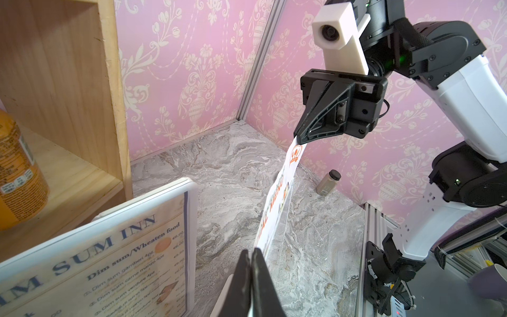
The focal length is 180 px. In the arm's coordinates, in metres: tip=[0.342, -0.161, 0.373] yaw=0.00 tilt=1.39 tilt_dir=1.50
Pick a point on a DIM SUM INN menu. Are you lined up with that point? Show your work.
DIM SUM INN menu: at (109, 260)
Where the gripper would land, going straight down: below the image
Error right in the image ≈ -0.098 m
Error up in the image ≈ 0.027 m
Image right, in the arm's axes = (cos(yaw), sin(yaw)) = (cos(0.00), sin(0.00)) = (1.000, 0.000)
Image up, in the arm's axes = (-sin(yaw), cos(yaw)) = (0.000, 1.000)
Move = error right × image right + error up × image up = -0.098 × (1.000, 0.000) + 0.027 × (0.000, 1.000) = (-0.098, 0.027) m
New position = tip + move = (0.342, -0.161) + (-0.098, 0.027) = (0.244, -0.134) m
Length of the move = √((-0.098)² + 0.027²) = 0.102 m
Lined up (within 0.02 m)? 0.102 ≥ 0.02, so no
